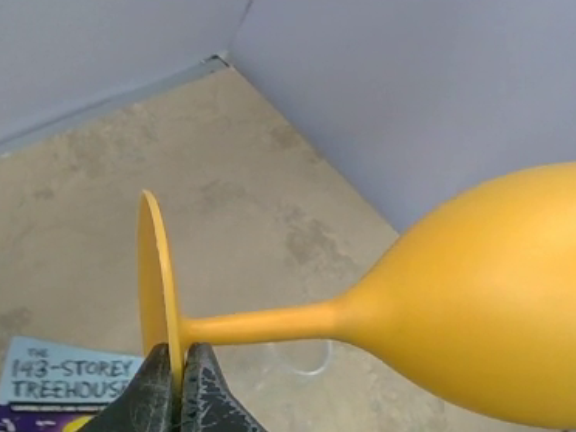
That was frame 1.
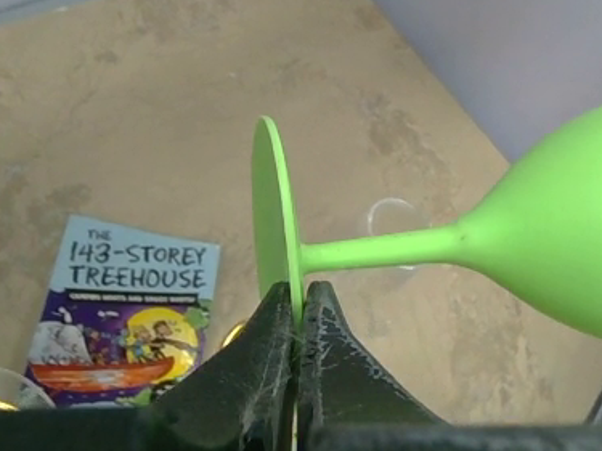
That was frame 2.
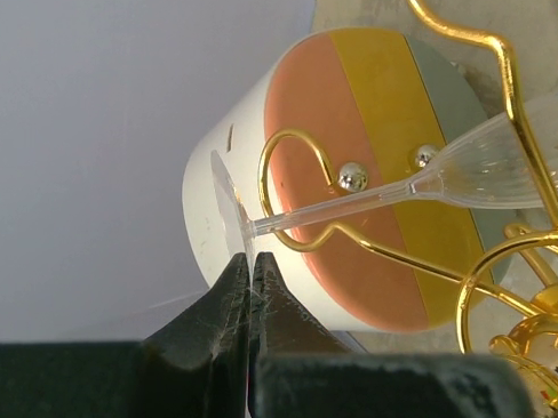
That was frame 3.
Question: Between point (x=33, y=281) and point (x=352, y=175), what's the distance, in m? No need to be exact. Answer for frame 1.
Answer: 0.51

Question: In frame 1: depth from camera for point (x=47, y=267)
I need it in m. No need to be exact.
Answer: 0.62

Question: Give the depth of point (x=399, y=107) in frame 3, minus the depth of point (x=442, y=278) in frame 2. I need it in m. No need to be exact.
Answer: -0.38

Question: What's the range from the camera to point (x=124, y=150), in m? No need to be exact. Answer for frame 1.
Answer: 0.76

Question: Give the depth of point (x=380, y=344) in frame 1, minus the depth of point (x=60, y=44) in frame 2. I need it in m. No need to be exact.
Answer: -0.45

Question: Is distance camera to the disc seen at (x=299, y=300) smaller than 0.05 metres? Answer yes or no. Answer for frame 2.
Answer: No.

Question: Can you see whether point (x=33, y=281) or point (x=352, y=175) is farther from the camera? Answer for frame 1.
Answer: point (x=352, y=175)

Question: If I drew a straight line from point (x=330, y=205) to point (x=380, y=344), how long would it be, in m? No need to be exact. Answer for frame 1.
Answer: 0.71

